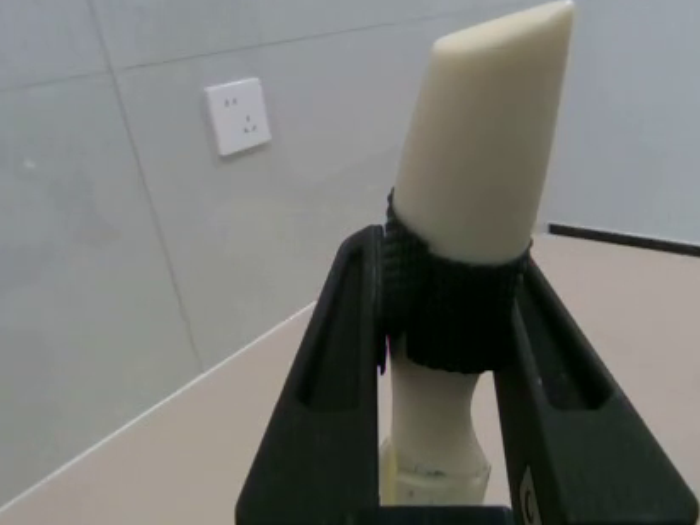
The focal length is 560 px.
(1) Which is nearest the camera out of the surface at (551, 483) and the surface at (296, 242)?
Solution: the surface at (551, 483)
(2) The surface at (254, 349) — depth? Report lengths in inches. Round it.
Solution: 32 in
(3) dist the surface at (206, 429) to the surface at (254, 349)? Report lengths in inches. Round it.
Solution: 7 in
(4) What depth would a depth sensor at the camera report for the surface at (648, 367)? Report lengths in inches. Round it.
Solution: 27 in
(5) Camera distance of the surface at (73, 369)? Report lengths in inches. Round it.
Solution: 24 in
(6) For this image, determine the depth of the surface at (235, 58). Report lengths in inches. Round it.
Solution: 28 in
